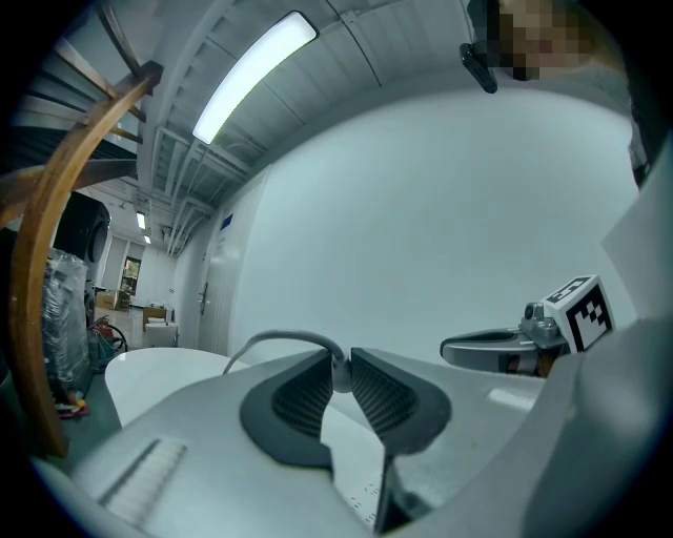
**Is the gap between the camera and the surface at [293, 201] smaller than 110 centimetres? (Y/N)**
Y

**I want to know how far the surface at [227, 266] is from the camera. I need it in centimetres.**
107.6

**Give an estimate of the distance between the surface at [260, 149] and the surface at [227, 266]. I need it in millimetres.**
1237

